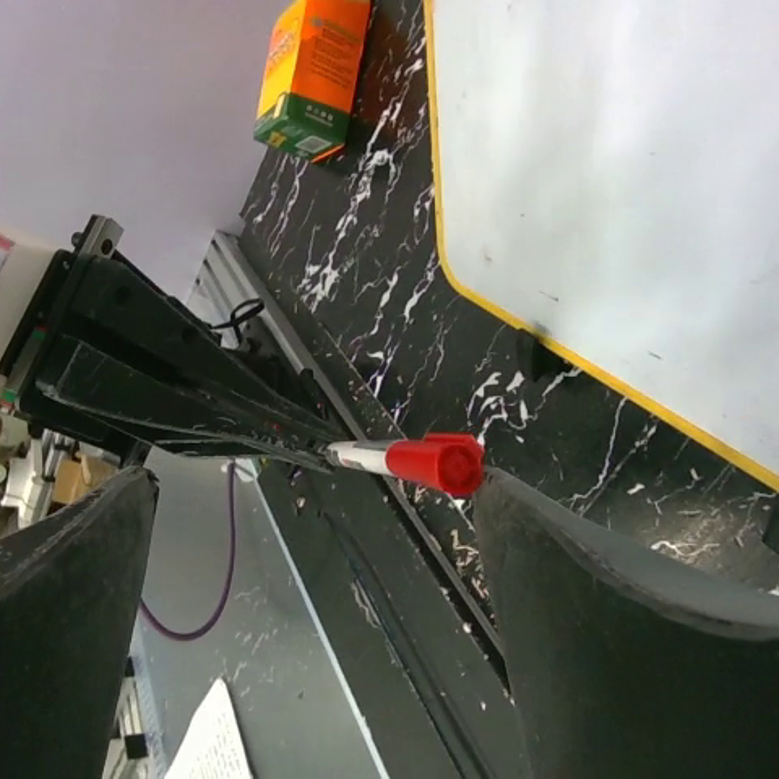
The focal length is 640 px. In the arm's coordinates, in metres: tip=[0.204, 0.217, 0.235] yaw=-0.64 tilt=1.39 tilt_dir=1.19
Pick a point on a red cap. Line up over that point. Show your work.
Red cap: pixel (442, 461)
Going straight down, the gripper lands at: (752, 549)
Error right in the picture ≈ 0.018 m (measured parallel to the ground, though from here the point appears left of the landing spot)
Error up in the picture ≈ 0.003 m
Picture right, in the arm's axes = (cos(yaw), sin(yaw)) = (cos(-0.64), sin(-0.64)) = (0.802, -0.597)
Picture up, in the arm's axes = (-sin(yaw), cos(yaw)) = (0.597, 0.802)
Move = error right × picture right + error up × picture up = 0.018 × (0.802, -0.597) + 0.003 × (0.597, 0.802) = (0.016, -0.008) m
Goal = tip + move = (0.204, 0.217) + (0.016, -0.008) = (0.220, 0.209) m
Length of the move = √(0.016² + (-0.008)²) = 0.018 m
Already lined up (within 0.02 m)? 0.018 < 0.02, so yes
